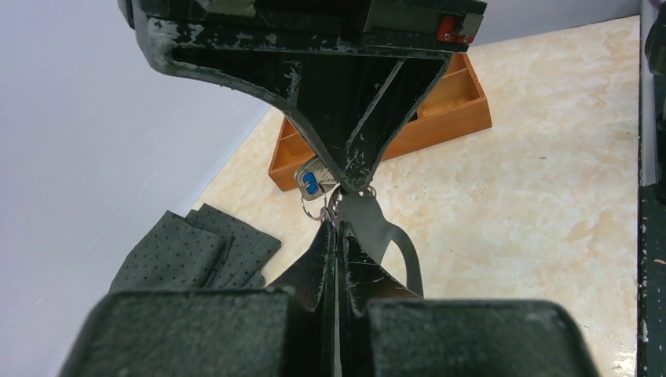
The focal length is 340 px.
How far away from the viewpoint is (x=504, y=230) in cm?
36.2

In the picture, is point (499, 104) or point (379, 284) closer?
point (379, 284)

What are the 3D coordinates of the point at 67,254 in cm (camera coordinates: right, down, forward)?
(-46.0, 11.1, 57.0)

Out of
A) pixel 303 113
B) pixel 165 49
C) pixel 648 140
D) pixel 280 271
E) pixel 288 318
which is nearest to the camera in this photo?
pixel 288 318

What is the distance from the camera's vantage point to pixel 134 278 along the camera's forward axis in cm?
51.7

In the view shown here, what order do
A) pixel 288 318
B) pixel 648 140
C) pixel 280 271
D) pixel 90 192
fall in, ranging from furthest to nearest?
pixel 90 192 → pixel 280 271 → pixel 648 140 → pixel 288 318

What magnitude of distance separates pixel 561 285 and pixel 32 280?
0.730m

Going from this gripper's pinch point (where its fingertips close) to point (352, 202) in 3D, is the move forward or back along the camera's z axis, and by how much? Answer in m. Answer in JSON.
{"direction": "forward", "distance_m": 0.020}

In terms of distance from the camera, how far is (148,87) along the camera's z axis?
2.156ft

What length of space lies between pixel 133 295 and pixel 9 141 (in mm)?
676

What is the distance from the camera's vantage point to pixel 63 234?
1.847ft

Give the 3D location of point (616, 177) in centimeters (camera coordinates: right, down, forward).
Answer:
(28.6, -1.2, 34.4)

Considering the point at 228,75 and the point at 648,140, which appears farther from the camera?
the point at 648,140

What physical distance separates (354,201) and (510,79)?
1.521 feet

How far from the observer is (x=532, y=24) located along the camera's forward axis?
57.9cm

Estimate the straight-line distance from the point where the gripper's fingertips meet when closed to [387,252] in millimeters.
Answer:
274

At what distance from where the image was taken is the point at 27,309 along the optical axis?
0.533 metres

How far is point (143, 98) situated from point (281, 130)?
27.8 centimetres

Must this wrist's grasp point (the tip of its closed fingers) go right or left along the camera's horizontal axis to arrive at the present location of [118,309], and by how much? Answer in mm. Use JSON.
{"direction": "left", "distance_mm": 22}

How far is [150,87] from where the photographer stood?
659 millimetres

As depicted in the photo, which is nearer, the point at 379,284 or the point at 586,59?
the point at 379,284

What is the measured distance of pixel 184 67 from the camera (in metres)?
0.078

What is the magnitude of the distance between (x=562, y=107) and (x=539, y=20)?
0.770ft

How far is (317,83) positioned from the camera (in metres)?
0.119

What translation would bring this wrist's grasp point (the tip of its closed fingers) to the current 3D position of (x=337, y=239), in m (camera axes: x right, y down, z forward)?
(0.000, 0.000, -0.024)

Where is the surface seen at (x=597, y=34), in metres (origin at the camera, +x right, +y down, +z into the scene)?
(0.382, -0.228, 0.495)
